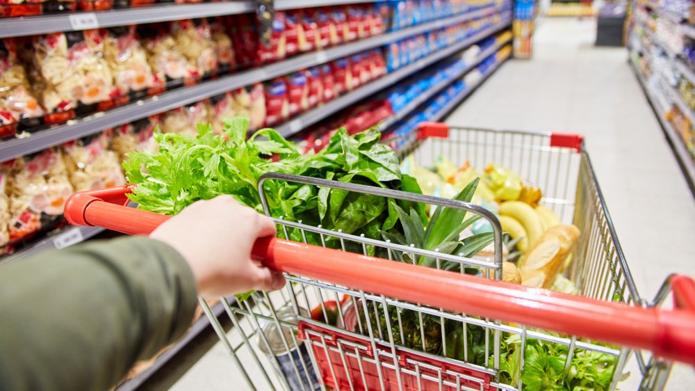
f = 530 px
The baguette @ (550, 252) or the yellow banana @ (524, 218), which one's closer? Going with the baguette.
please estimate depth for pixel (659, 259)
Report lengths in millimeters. That's 1643 mm.
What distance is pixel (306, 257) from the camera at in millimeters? I'd estimate 641 mm.
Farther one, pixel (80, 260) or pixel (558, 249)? Pixel (558, 249) is further.
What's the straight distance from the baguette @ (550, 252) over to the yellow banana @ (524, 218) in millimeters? Approximately 225 mm.
